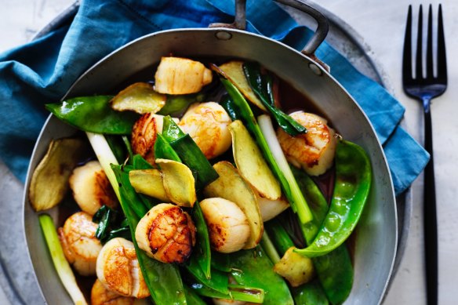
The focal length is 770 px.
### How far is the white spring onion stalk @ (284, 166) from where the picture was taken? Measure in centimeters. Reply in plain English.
The distance between the lens and the white spring onion stalk @ (284, 166) is 47.3 centimeters.

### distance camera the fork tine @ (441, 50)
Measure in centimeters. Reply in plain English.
From where the picture was taken, the fork tine @ (441, 50) is about 51.1 centimeters away.

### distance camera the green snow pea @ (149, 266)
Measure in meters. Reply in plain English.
From the viewpoint of this photo, the green snow pea @ (149, 266) is 0.455 meters away.

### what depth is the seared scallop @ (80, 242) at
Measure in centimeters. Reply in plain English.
Measured from the camera, the seared scallop @ (80, 242) is 47.8 centimeters away.

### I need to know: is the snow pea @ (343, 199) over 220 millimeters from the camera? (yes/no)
yes

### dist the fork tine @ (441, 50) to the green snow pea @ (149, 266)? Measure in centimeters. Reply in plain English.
Measured in 3D, the distance from the fork tine @ (441, 50) to the green snow pea @ (149, 266) is 23.9 centimeters.

